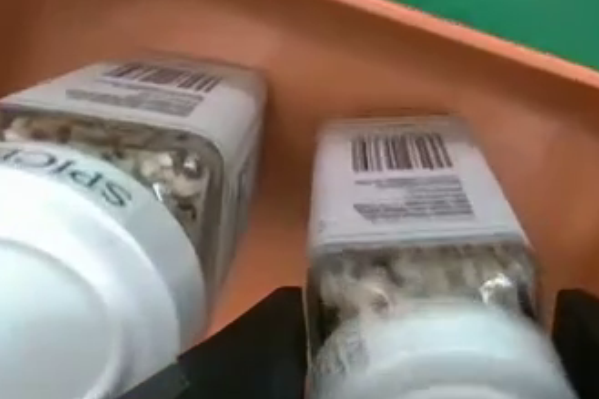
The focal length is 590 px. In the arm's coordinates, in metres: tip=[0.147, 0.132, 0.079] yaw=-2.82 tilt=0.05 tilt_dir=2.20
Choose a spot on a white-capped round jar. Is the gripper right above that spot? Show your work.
White-capped round jar: at (416, 226)
Where the gripper would land: (435, 310)
Offset right in the image ≈ -0.004 m
Offset up in the image ≈ 0.017 m
Image right, in the arm's axes = (cos(yaw), sin(yaw)) = (cos(-2.82), sin(-2.82)) = (-0.949, -0.316)
Image up, in the arm's axes = (-sin(yaw), cos(yaw)) = (0.316, -0.949)
Move = offset right × image right + offset up × image up = -0.004 × (-0.949, -0.316) + 0.017 × (0.316, -0.949) = (0.009, -0.015) m
Target = tip + move = (0.147, 0.132) + (0.009, -0.015) = (0.156, 0.117) m
Distance to move = √(0.009² + (-0.015)²) = 0.017 m
Lined up (within 0.02 m)? 0.017 < 0.02, so yes
